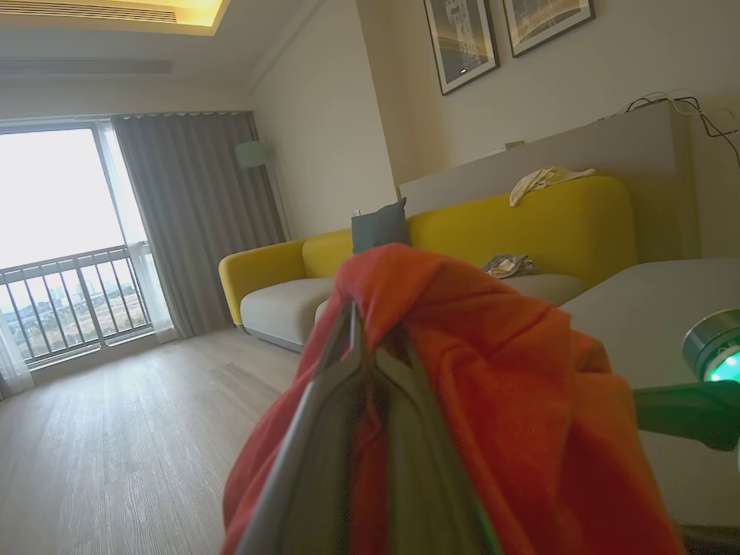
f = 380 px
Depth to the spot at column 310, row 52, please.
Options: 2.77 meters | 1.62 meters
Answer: 2.77 meters
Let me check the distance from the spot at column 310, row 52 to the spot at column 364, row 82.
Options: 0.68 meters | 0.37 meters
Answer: 0.68 meters
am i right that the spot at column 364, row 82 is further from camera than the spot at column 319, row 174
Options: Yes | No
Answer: No
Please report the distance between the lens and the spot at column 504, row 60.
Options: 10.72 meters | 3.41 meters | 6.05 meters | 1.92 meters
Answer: 1.92 meters
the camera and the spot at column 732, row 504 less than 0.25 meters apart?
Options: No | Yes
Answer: No
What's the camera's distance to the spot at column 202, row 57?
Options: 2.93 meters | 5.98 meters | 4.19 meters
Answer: 2.93 meters
